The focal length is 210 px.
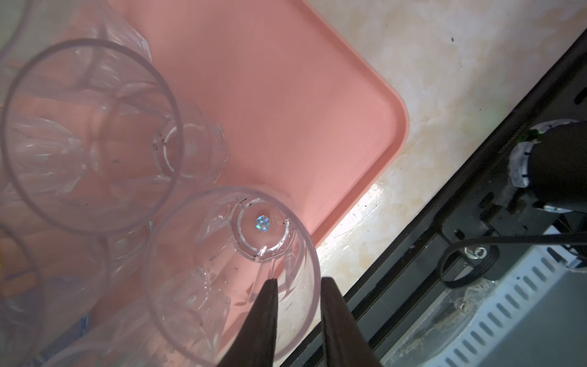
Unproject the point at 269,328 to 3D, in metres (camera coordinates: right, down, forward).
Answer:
(-0.010, 0.050, 0.071)

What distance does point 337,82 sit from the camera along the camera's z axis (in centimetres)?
17.8

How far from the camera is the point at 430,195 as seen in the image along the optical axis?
186 mm

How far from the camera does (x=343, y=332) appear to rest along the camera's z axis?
0.06m

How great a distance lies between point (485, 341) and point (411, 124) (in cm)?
19.9

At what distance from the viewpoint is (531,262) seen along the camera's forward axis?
0.605 ft

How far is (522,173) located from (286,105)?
0.20 metres

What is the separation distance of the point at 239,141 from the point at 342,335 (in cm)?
15.4

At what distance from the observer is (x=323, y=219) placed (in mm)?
184

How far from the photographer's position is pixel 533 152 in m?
0.16

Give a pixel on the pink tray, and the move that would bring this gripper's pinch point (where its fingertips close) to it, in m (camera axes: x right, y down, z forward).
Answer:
[286,95], offset (-0.008, -0.115, 0.085)

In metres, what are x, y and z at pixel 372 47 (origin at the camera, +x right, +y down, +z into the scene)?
(0.066, -0.104, 0.179)

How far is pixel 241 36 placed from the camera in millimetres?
176

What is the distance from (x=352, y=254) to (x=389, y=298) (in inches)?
2.04

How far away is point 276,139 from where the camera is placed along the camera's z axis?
0.18m
